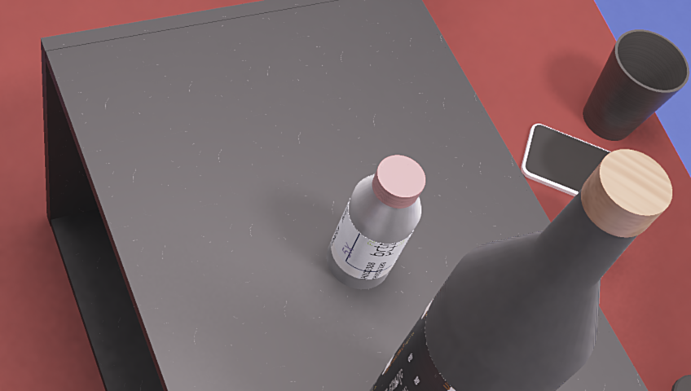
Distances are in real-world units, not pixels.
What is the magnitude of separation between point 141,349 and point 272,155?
0.260 m

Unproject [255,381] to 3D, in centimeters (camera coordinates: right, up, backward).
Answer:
(-5.6, -11.7, -62.3)

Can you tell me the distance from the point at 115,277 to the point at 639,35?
62.3 cm

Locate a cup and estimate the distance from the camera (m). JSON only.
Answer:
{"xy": [626, 95], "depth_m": 1.075}

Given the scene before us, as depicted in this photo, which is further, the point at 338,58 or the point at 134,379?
the point at 134,379

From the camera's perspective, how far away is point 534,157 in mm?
1100

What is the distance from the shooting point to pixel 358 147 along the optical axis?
738 millimetres

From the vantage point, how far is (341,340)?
0.652 metres

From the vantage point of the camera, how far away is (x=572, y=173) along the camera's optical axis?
1.100 m

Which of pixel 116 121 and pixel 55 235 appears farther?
pixel 55 235

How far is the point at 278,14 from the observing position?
78.9cm

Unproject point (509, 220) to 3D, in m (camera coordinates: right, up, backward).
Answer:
(0.121, -0.018, -0.735)

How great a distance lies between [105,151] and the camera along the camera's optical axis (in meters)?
0.686

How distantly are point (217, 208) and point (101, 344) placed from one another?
0.833 ft

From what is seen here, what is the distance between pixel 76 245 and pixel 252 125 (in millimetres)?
275

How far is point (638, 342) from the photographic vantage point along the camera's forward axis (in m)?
1.013

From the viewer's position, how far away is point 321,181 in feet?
2.345

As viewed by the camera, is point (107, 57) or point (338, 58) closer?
point (107, 57)
